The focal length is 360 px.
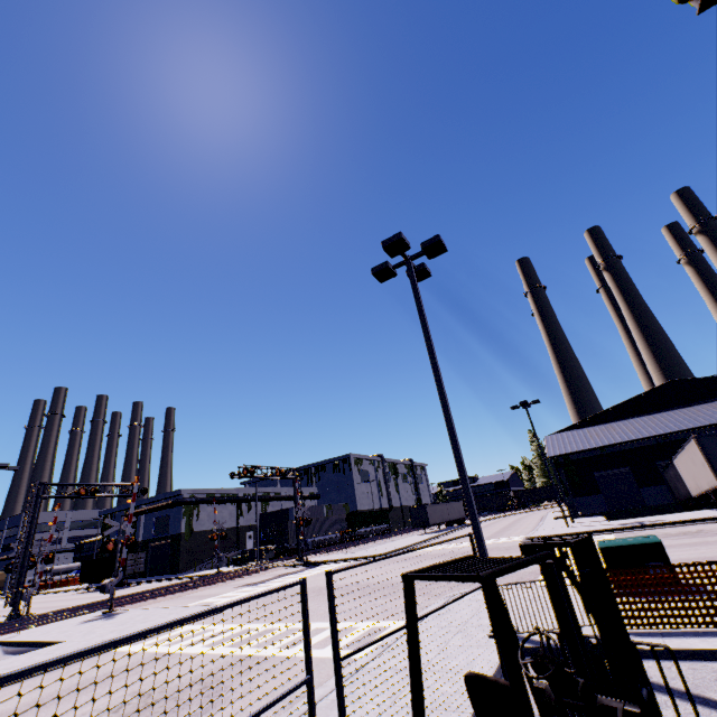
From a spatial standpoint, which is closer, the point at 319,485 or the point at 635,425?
the point at 635,425

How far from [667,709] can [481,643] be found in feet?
10.8

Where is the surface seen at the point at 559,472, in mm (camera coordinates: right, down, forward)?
(20246, 11448, 36094)

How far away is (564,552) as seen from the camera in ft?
11.6

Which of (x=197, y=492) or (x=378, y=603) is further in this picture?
(x=197, y=492)

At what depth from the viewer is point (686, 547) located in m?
14.6

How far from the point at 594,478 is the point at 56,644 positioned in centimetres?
4020

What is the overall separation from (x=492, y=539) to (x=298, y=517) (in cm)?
1838

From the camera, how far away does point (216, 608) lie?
2.38 metres

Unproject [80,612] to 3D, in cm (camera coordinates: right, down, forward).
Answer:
(-1752, 1597, 2256)

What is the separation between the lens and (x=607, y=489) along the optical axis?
112ft

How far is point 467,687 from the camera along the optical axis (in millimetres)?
2678

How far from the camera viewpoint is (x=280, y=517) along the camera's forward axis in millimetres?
58500

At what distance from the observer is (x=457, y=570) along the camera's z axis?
113 inches

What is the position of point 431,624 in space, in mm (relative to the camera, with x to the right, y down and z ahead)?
(1813, 6575, 8859)

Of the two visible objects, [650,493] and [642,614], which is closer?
[642,614]

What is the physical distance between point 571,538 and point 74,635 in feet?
67.5

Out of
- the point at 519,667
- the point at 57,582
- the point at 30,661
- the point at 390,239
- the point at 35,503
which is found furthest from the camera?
the point at 57,582

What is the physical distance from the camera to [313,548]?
52562mm

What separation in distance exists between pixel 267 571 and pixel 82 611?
13.6m

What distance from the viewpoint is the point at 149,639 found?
13.5m

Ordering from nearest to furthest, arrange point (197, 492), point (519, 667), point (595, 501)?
point (519, 667), point (595, 501), point (197, 492)

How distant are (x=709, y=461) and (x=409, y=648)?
2534 cm
